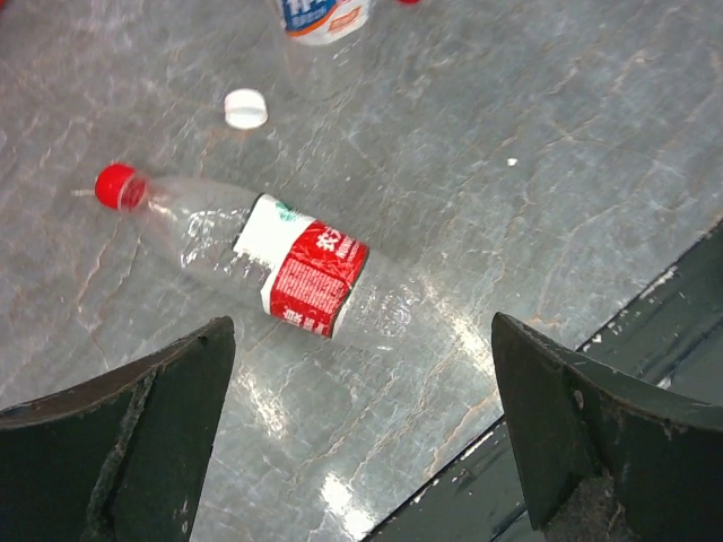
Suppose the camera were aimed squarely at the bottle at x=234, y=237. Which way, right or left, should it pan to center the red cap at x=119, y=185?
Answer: Left
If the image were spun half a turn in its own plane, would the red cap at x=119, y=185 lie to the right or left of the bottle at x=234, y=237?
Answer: Right
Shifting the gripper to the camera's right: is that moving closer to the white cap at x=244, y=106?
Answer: No
